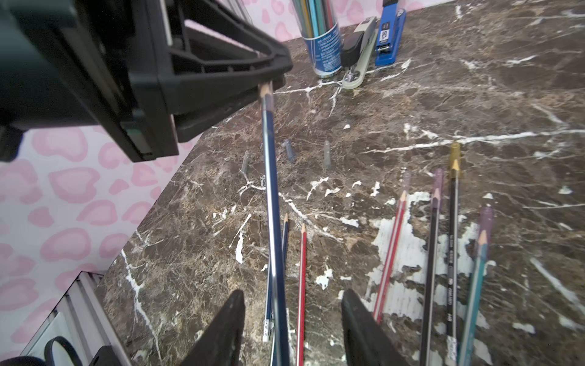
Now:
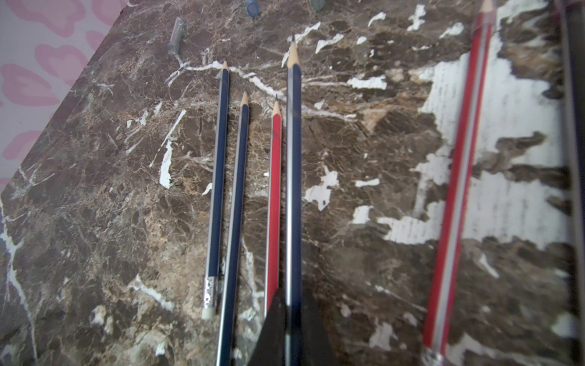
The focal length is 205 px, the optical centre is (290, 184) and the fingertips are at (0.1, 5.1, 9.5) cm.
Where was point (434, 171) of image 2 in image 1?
[375, 277]
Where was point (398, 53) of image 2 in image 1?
[365, 208]
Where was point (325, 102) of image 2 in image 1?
[328, 228]
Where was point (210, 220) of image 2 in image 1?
[266, 287]
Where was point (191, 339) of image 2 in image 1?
[255, 353]
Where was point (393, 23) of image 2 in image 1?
[364, 189]
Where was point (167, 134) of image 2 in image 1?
[239, 228]
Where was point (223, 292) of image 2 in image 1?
[273, 328]
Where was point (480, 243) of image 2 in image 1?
[390, 316]
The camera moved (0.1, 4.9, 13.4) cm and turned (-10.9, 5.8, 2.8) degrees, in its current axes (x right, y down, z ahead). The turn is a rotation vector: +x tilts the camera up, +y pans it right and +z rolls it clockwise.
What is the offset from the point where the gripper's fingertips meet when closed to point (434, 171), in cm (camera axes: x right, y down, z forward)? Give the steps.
Same point in image 1: (375, 277)
Lens distortion: small
With the camera's turn undone = (375, 277) rotated by (10.9, -5.8, -2.8) degrees = (350, 228)
Disparity in x = 350 - 434 = -84 px
Pixels from centre = 350 - 290 = 60 px
Depth = (focal length * move right - pixels from centre * move ahead) / disparity = (205 * 0.1 - 60 * 13.4) / (-84) = (20.5 - 804) / (-84) = -783.5 / (-84) = 9.3 cm
Right of the camera = (x - centre x) * depth / focal length = (434 - 290) * 9.3 / 205 = 6.5 cm
Down from the camera = (y - centre y) * depth / focal length = (171 - 184) * 9.3 / 205 = -0.6 cm
Offset = (right, down, depth) - fingertips = (6.5, -0.6, 9.3) - (0.1, 5.1, 9.5) = (6.4, -5.7, -0.2) cm
Would closing now pinch that exact spot? no
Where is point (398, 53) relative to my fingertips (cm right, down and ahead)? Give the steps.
Same point in image 1: (365, 208)
Lens distortion: small, but non-square pixels can throw off triangulation
Estimated depth ~ 12.5 cm
Right of the camera ~ 6.6 cm
Down from the camera ~ -7.4 cm
Offset = (right, down, depth) - fingertips = (6.6, -7.4, 12.5) - (0.1, 5.1, 9.5) = (6.5, -12.5, 3.0) cm
Would closing now pinch that exact spot? no
